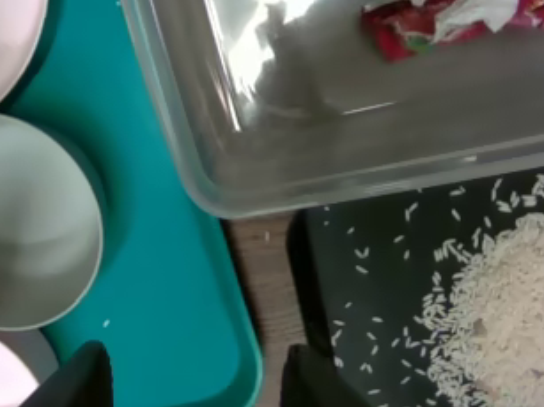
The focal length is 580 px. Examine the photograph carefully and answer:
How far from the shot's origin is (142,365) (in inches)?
14.15

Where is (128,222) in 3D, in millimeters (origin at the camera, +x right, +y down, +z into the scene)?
(-84, 11, 330)

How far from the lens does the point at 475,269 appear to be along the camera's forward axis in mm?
326

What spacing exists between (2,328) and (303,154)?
19.6 cm

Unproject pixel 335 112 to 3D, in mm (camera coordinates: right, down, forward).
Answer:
(32, -48, 302)

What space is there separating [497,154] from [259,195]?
0.08 meters

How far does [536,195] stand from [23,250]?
283 millimetres

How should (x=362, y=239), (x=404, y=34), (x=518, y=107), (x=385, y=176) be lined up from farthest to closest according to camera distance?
1. (x=362, y=239)
2. (x=518, y=107)
3. (x=404, y=34)
4. (x=385, y=176)

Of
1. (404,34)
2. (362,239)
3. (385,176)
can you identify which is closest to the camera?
(385,176)

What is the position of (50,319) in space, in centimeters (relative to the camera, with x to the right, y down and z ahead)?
(-12.3, 6.5, 31.0)

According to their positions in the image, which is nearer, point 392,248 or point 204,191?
point 204,191

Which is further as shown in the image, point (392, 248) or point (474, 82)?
point (392, 248)

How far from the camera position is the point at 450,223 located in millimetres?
319

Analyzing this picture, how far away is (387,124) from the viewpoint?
0.30 m

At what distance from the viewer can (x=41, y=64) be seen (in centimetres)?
30.3

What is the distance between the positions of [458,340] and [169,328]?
0.17 metres

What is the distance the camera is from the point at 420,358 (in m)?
0.35

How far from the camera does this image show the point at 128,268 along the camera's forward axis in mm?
339

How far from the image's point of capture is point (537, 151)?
0.21 meters

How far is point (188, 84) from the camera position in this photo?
29.5 cm

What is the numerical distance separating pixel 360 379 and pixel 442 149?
0.595 ft

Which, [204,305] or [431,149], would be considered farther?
[204,305]

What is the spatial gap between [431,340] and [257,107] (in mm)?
164
